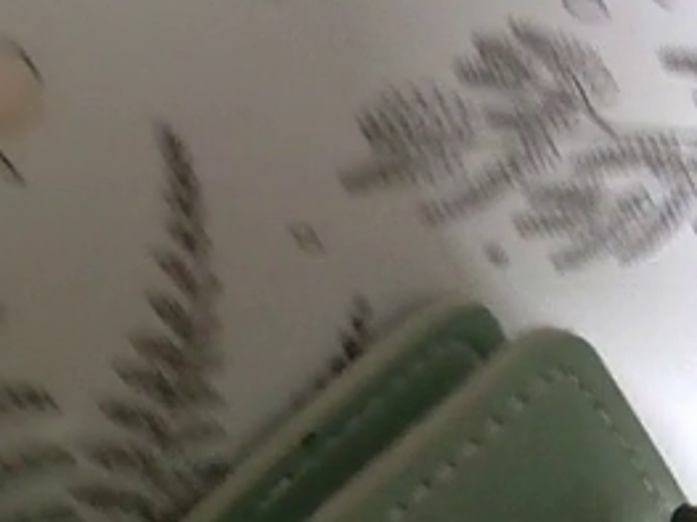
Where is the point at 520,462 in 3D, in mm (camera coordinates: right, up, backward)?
(16, -19, -100)

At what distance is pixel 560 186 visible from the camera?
0.12 meters

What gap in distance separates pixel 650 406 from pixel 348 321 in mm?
46

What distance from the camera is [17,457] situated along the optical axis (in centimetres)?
9.5

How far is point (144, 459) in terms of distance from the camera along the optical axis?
0.332 feet

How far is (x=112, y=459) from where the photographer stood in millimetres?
100

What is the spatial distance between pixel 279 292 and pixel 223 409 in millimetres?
13

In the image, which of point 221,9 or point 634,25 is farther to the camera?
point 634,25

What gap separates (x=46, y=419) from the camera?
9.5cm

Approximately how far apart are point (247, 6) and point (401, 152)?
0.074ft

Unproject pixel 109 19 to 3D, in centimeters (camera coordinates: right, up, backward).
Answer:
(-2.1, 2.1, -8.7)

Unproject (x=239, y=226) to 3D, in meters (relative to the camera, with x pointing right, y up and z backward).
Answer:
(-0.011, 0.003, -0.099)

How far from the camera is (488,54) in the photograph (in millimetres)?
106

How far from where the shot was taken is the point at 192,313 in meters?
0.10

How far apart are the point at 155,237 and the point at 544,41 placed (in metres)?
0.05

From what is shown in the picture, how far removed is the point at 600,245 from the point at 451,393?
0.03 m

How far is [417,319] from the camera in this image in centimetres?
11.1

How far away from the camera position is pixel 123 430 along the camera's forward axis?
3.91 inches
